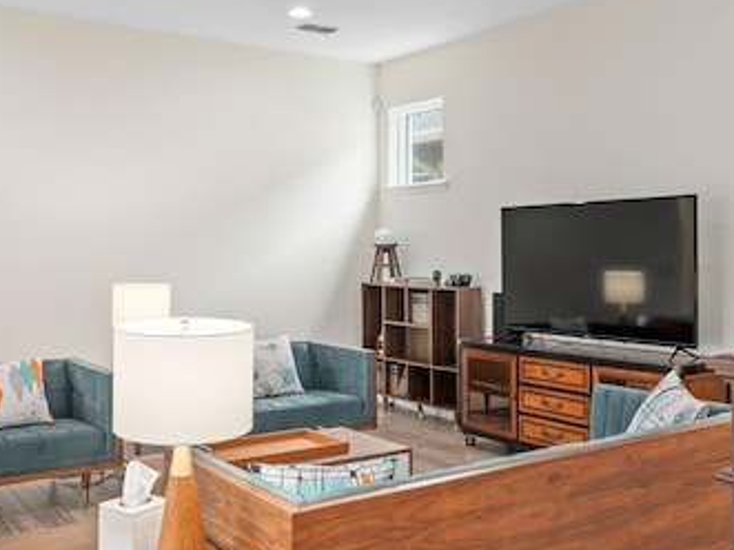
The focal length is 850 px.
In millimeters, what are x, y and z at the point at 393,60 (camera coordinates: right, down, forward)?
(226, -1849, 7344)

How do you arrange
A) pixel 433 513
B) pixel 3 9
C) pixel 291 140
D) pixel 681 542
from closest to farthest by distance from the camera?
1. pixel 433 513
2. pixel 681 542
3. pixel 3 9
4. pixel 291 140

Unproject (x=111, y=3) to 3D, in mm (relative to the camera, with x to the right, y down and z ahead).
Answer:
(-1672, -1780, 5507)

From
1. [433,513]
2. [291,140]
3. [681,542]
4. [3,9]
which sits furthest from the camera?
[291,140]

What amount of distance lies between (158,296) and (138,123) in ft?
7.79

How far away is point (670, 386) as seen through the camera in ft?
11.2

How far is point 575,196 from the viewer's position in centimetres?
576

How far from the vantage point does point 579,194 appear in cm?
573

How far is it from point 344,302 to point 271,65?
2102 mm

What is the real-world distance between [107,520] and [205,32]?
4674 millimetres

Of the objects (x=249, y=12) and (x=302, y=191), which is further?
(x=302, y=191)

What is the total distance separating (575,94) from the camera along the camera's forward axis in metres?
5.73

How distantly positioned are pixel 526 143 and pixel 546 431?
2.08 metres

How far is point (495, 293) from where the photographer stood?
20.7 ft

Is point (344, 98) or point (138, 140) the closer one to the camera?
point (138, 140)

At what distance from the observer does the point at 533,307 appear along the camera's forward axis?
18.4ft

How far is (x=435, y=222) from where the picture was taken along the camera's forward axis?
22.8 ft

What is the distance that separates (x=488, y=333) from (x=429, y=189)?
1.33 m

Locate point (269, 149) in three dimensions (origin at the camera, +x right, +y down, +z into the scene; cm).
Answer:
(-80, -102, 691)

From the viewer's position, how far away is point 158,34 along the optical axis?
20.6 ft

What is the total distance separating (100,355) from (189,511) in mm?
4122

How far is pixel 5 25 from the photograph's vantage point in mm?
5624

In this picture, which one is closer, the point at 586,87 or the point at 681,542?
the point at 681,542
